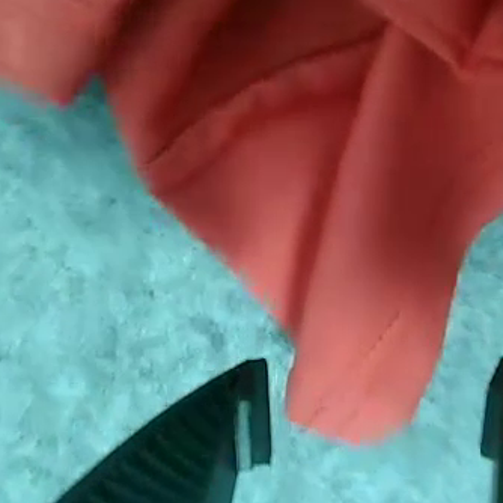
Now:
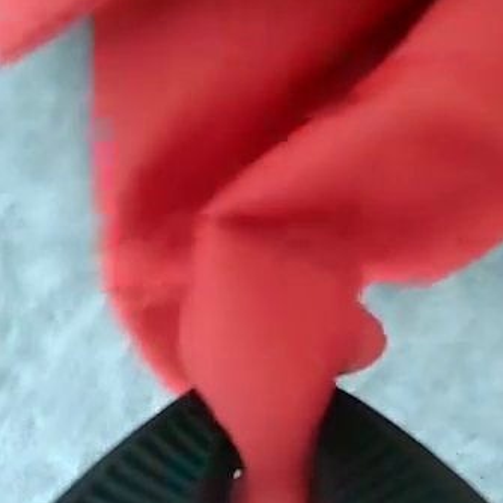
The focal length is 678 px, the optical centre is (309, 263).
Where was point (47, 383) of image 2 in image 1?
hidden
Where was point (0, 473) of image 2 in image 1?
out of view
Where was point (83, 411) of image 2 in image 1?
hidden
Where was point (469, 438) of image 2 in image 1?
out of view
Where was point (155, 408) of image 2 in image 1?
hidden
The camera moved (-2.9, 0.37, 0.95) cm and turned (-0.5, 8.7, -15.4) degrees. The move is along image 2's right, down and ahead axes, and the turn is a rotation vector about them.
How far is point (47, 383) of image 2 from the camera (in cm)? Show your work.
Match in image 1: hidden, so can't triangulate
Estimated depth ≈ 16.5 cm
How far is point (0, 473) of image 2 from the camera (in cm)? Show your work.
Match in image 1: out of view, so can't triangulate
Estimated depth ≈ 17.4 cm
